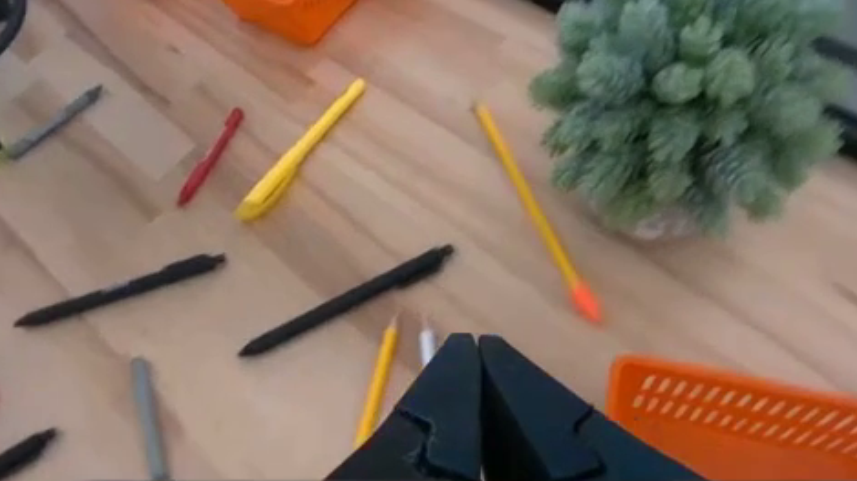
In normalised coordinates running from -1 at the left edge to +1 at the right edge, is the red crayon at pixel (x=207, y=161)'s horizontal coordinate negative or positive?
A: negative
B: positive
=> A
If one sentence says the red crayon is not left of centre and another says the red crayon is not right of centre, which sentence is correct, the second or the first?
A: the first
B: the second
=> B
